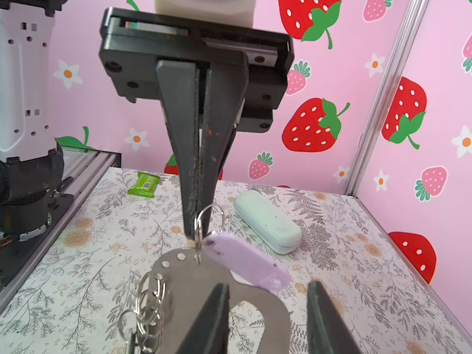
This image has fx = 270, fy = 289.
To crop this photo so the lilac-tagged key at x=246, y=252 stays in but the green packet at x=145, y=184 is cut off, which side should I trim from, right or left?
left
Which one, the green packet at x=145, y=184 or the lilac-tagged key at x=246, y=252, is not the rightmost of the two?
the green packet
